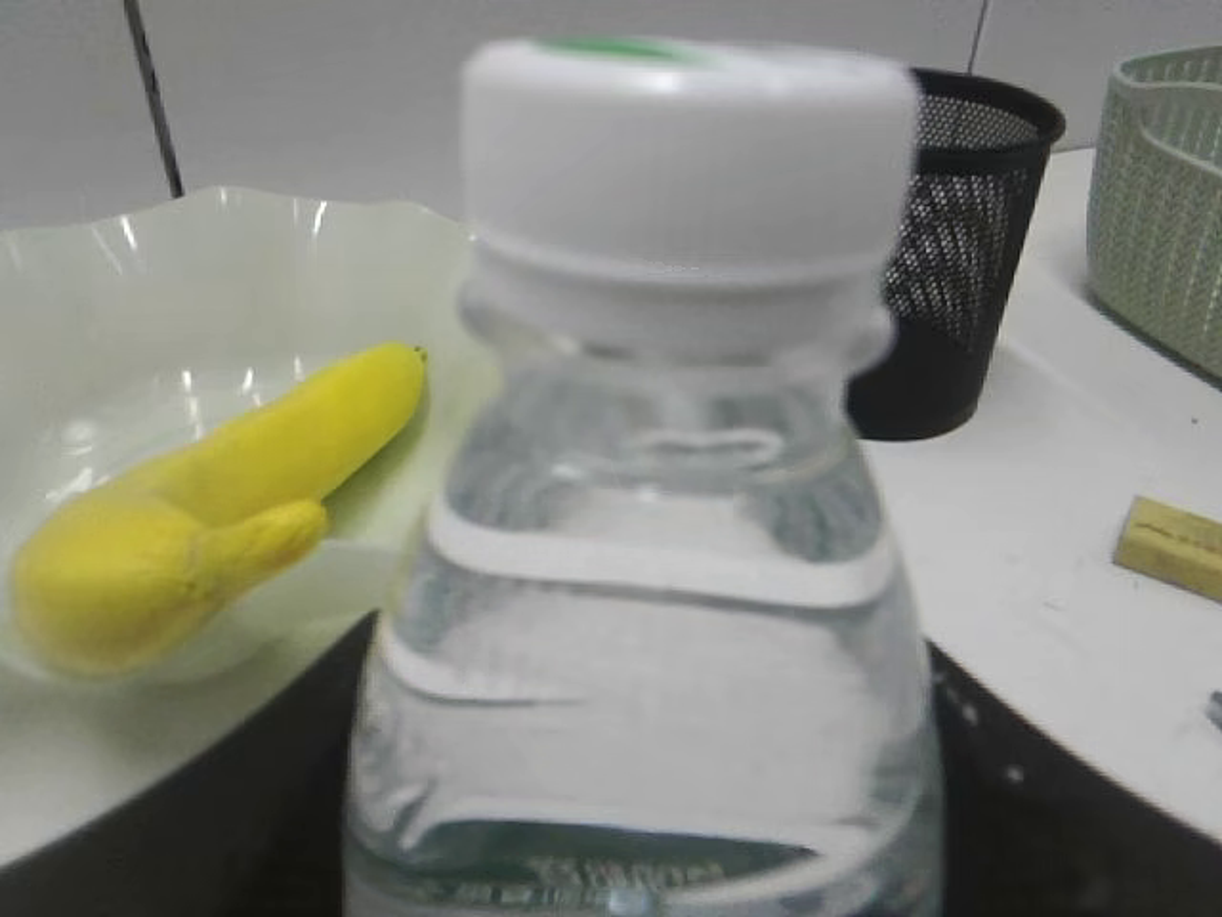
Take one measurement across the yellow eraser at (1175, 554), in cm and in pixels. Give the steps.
True size ≈ 2.1 cm
Edge pixels: (1166, 582), (1189, 515)
Size in the image = √((1189 - 1166)² + (582 - 515)²) = 71 px
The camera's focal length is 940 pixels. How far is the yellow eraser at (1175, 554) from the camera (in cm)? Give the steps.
Distance = focal length · true size / size in the image = 940 · 2.1 / 71 = 27.8 cm
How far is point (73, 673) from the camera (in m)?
0.18
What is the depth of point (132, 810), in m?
0.07
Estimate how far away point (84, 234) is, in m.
0.32
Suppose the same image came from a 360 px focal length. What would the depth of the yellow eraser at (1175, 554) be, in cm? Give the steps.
Distance = focal length · true size / size in the image = 360 · 2.1 / 71 = 10.6 cm
